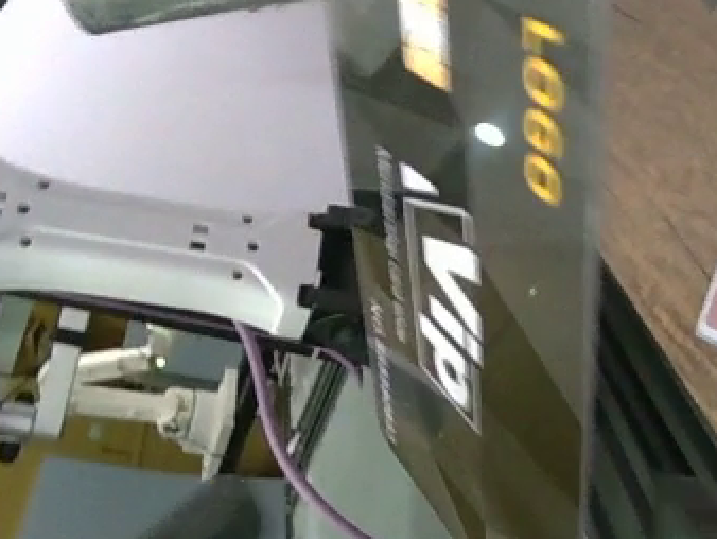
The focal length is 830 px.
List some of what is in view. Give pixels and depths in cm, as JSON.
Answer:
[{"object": "upright glossy black plastic card", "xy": [480, 313], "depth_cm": 9.1}, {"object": "black Vip card", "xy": [469, 247], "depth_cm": 8.8}]

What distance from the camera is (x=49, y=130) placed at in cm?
75.8

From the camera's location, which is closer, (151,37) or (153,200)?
(153,200)

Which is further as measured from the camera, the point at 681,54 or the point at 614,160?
the point at 614,160

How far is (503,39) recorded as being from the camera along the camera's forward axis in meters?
0.068

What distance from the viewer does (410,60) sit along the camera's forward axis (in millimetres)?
85

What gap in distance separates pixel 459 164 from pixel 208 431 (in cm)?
147.9

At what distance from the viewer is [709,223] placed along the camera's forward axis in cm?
38.1

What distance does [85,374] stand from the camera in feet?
4.827

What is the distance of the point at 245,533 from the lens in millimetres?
79

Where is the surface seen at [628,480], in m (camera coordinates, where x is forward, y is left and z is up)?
(0.401, -0.133, -0.104)

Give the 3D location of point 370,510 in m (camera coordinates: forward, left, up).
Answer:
(0.762, -0.012, -0.217)

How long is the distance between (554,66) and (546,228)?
1.6cm

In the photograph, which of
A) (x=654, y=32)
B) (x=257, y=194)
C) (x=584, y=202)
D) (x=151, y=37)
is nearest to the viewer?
(x=584, y=202)

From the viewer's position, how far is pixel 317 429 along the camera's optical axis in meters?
1.025

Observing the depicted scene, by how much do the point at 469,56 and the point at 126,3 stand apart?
7.4cm

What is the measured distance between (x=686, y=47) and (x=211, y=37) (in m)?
0.432

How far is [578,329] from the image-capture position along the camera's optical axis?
74 millimetres
